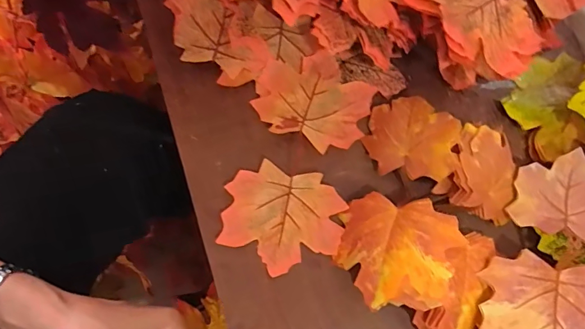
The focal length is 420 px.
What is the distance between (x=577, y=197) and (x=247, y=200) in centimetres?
24.8

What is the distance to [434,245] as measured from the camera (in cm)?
29.0

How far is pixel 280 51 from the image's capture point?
0.355 meters

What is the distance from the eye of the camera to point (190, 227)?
72.7 centimetres

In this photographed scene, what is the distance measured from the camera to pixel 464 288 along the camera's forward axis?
0.300 meters

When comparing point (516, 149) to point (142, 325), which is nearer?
point (142, 325)

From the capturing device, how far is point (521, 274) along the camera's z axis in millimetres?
299

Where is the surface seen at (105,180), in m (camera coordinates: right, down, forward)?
(-0.186, 0.016, 0.416)

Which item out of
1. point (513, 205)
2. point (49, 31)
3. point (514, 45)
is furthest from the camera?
point (49, 31)

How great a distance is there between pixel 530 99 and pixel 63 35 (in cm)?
40.1

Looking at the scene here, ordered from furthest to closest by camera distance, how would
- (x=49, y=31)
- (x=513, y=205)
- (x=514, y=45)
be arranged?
1. (x=49, y=31)
2. (x=513, y=205)
3. (x=514, y=45)

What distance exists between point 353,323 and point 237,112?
7.44 inches

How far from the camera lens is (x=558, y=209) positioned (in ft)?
1.010

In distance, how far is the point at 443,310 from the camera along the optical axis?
291 mm

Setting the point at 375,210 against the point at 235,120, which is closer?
the point at 375,210

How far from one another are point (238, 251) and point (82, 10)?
0.880 feet

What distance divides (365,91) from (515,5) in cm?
12.3

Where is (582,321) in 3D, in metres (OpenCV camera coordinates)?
(0.195, 0.106, 0.282)

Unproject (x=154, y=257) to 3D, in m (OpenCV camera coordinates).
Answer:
(-0.240, 0.162, 0.726)

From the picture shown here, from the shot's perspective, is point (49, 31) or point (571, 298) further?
point (49, 31)

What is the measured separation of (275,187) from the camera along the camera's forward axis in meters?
0.331

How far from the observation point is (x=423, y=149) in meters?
0.307
